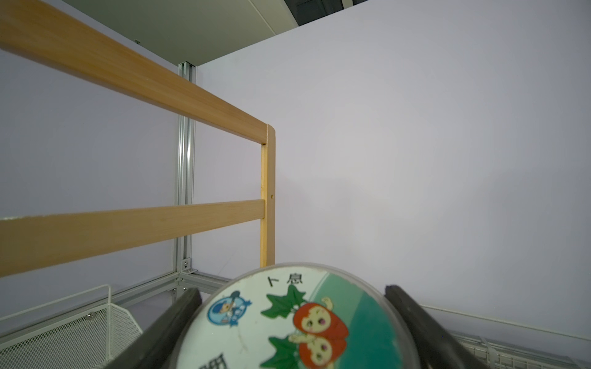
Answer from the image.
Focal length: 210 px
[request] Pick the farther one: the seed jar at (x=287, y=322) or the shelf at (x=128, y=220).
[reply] shelf
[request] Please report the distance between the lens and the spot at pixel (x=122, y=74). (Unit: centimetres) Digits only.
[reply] 11
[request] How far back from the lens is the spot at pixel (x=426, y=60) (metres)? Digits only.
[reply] 0.35
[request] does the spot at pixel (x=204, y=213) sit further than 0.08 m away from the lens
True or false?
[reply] True
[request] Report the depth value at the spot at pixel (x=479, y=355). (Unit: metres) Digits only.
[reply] 0.28
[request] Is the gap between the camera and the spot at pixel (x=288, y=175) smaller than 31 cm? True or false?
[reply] False
